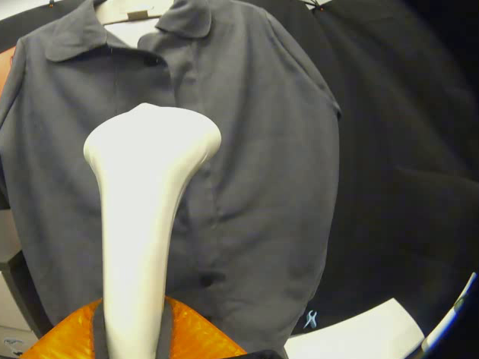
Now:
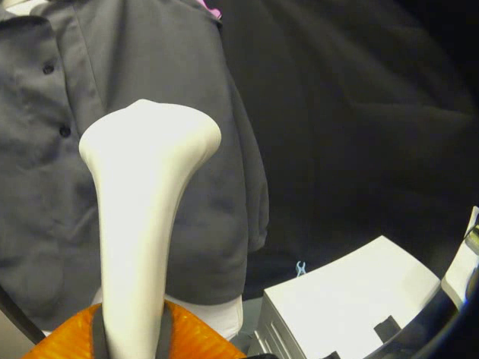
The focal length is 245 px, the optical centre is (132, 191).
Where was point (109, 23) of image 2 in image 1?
[234, 86]
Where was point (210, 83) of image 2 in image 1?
[319, 181]
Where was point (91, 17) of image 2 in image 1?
[211, 70]
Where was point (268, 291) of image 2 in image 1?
[287, 342]
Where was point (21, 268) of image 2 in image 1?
hidden
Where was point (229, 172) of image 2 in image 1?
[306, 263]
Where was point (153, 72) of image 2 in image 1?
[271, 158]
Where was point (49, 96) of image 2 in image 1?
hidden
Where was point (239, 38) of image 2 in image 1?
hidden
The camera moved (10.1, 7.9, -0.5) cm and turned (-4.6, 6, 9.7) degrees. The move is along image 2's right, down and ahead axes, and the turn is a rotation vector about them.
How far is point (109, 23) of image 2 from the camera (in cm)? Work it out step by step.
Same point in image 1: (234, 86)
Lens distortion: too large to triangulate
Depth ≈ 25.7 cm
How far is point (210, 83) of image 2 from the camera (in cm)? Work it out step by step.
Same point in image 1: (319, 181)
Lens distortion: too large to triangulate
Depth ≈ 25.9 cm
